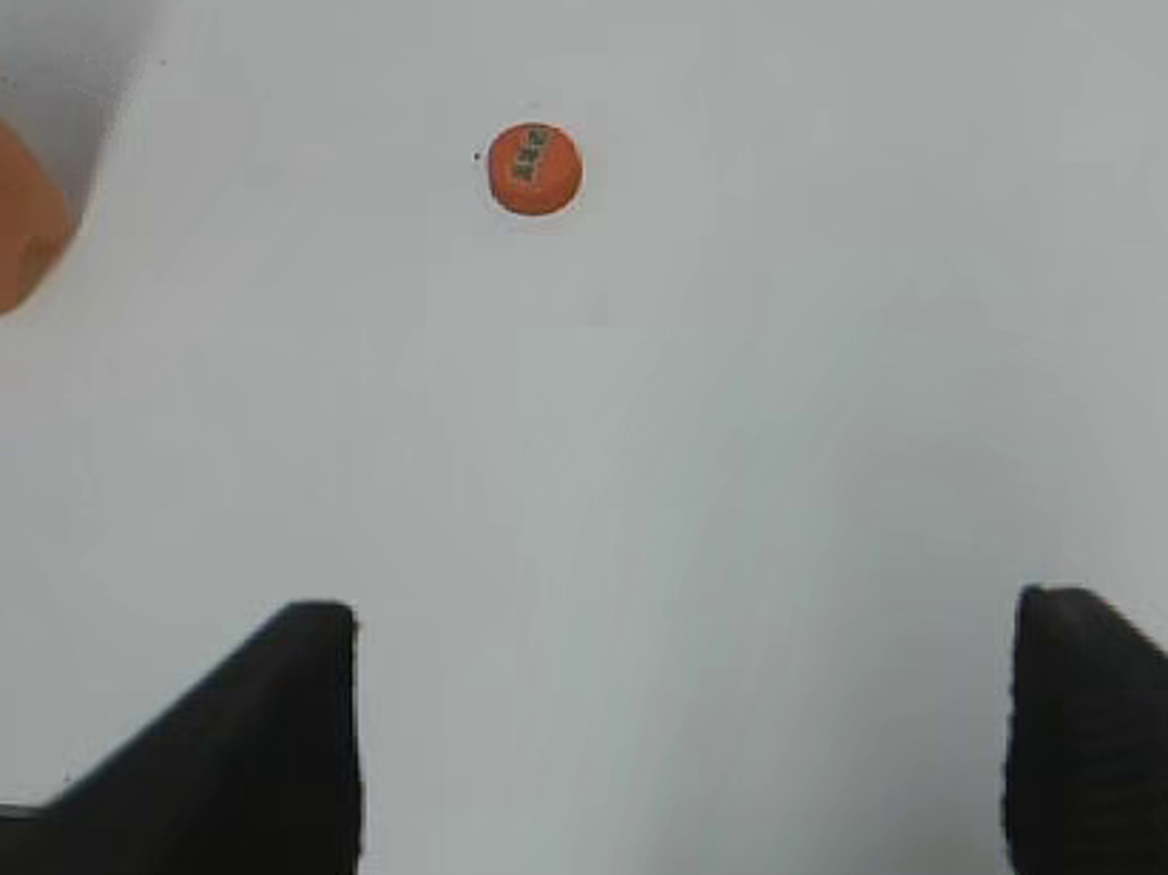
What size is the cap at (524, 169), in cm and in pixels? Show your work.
Actual size ≈ 2.9 cm
Endpoints: (487, 169), (581, 169)
Size in pixels = 581 - 487 = 94 px
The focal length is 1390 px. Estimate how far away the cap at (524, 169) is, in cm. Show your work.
Distance from the camera = focal length · actual size / size in pixels = 1390 · 2.9 / 94 = 42.9 cm
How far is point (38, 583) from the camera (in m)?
0.388
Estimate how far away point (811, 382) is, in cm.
41.8
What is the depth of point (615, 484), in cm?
40.3
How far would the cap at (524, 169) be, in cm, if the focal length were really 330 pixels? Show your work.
Distance from the camera = focal length · actual size / size in pixels = 330 · 2.9 / 94 = 10.2 cm
